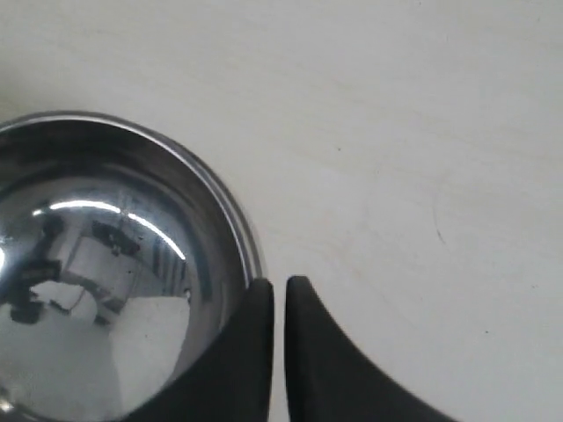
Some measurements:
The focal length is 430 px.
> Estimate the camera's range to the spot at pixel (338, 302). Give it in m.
Looks like 0.219 m.
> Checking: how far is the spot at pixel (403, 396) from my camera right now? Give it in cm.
The depth is 6.6 cm.
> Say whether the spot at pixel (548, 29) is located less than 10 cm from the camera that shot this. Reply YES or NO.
NO
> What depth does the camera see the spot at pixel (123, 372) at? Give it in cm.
22.0 cm or so.
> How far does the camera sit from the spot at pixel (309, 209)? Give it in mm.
About 228 mm from the camera.
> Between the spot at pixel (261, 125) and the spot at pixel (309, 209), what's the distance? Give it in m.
Looks like 0.053 m.
